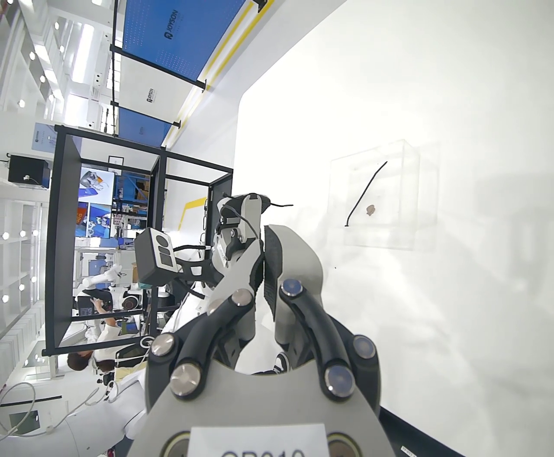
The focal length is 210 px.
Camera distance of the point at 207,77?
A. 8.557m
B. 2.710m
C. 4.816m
B

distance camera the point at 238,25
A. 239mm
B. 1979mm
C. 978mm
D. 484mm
B

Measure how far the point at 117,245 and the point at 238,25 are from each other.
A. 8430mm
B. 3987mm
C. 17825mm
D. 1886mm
B

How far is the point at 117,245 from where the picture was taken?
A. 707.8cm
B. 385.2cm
B

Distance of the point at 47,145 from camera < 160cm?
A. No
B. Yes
A

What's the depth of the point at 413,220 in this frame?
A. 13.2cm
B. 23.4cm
B

